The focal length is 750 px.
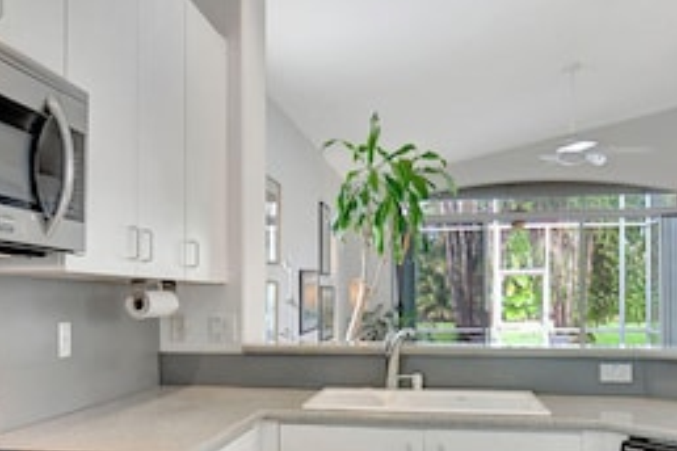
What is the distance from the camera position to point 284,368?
9.62 ft

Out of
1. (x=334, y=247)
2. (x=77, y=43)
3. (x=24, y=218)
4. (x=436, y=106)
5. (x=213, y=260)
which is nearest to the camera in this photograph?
(x=24, y=218)

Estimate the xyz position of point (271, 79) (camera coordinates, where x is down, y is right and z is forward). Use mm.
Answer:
(-828, -413, 4568)

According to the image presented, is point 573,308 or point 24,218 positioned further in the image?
point 573,308

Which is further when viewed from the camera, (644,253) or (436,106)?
(644,253)

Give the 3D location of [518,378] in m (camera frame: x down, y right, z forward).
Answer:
(0.60, 0.68, 2.85)

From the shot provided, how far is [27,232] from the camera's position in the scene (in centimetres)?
144

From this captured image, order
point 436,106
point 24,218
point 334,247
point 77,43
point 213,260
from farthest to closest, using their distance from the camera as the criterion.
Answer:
point 334,247 > point 436,106 > point 213,260 > point 77,43 > point 24,218

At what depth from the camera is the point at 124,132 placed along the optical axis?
202 cm

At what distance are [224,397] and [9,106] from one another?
60.3 inches

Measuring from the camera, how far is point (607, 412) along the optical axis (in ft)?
7.91

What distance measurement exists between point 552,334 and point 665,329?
3.52 feet

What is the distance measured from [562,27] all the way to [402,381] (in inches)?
107

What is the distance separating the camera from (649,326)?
7739mm

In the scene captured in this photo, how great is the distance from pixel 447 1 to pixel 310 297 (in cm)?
282

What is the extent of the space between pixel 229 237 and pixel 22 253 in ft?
4.54

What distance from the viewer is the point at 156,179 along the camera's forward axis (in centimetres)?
223

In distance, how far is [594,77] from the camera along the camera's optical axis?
5964 millimetres

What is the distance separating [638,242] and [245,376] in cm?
593

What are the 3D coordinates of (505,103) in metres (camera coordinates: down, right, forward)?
(-0.90, 1.28, 6.16)

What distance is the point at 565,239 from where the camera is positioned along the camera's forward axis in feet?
26.3

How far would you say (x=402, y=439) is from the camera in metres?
2.28
